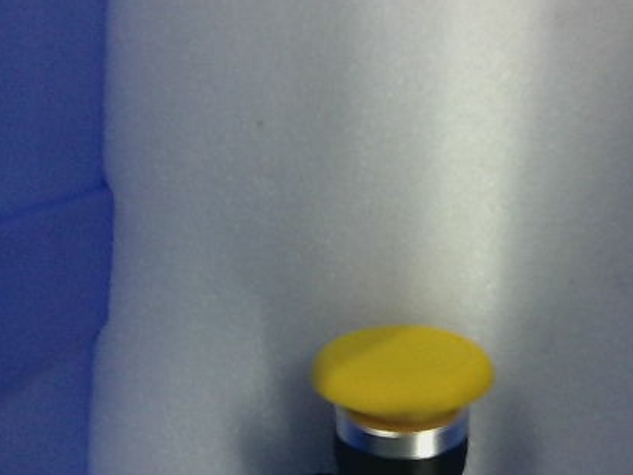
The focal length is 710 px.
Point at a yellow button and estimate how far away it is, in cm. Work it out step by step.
Location: (395, 374)
Edges: (314, 376), (492, 376)
Apparent size = 492 − 314 = 178 px
Real size ≈ 4.0 cm
Depth = focal length × real size ÷ apparent size = 710 × 4.0 ÷ 178 = 16.0 cm
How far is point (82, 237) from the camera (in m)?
0.152
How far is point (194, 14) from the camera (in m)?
0.158
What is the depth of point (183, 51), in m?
0.159
